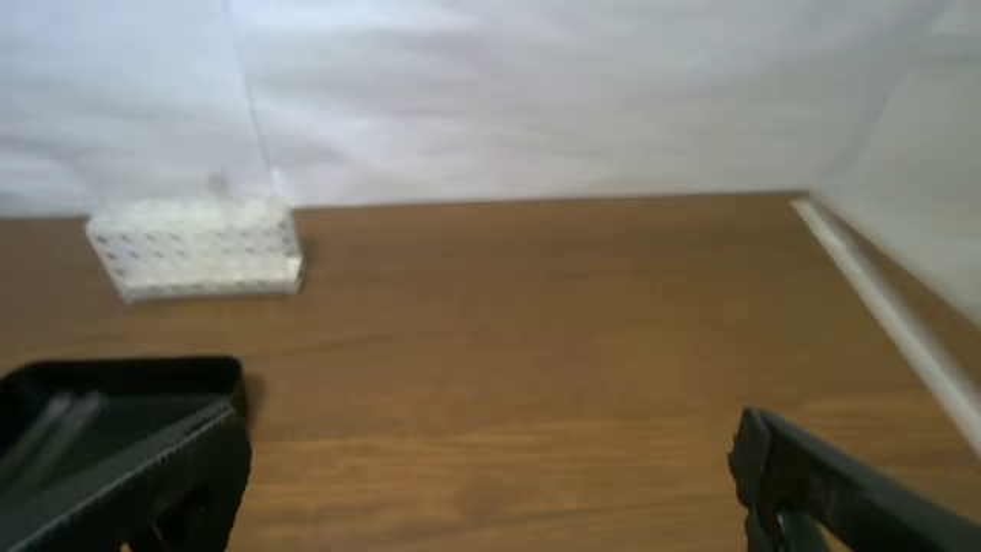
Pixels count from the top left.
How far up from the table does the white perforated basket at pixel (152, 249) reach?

9.1 centimetres.

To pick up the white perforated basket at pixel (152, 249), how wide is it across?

9.9 centimetres.

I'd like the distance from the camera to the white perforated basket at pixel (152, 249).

49.1 centimetres.

